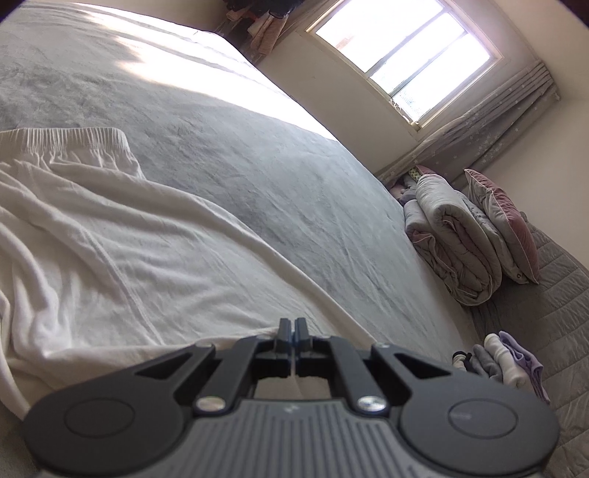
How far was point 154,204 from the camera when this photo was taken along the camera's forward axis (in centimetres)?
22.0

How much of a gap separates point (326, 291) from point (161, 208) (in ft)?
0.732

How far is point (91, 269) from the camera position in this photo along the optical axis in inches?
5.95

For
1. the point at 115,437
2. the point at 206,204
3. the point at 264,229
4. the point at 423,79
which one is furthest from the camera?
the point at 423,79

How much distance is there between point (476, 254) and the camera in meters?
0.954

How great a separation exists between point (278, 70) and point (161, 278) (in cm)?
254.0

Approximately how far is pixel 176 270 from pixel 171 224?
4.7 centimetres

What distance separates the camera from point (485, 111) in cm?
169.0

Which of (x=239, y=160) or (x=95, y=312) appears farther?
(x=239, y=160)

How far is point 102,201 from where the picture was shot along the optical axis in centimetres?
18.0

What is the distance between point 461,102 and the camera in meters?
1.840

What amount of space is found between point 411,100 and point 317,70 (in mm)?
917

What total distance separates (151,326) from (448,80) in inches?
115.50

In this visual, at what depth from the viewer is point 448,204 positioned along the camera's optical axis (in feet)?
2.978

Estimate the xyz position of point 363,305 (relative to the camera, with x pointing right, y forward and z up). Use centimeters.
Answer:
(11.2, 40.9, -7.1)

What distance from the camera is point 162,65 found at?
17.78 inches

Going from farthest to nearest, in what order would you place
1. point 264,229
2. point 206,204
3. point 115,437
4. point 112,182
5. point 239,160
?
point 239,160, point 264,229, point 206,204, point 112,182, point 115,437

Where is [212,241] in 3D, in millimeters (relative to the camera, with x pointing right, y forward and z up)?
(-75, 256, 17)

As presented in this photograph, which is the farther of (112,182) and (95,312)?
(112,182)

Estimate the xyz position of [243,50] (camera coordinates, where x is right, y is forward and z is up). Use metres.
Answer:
(-0.420, 1.911, 1.857)

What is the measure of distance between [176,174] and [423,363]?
0.973 feet

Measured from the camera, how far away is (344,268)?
430 mm

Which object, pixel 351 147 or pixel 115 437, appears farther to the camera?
pixel 351 147
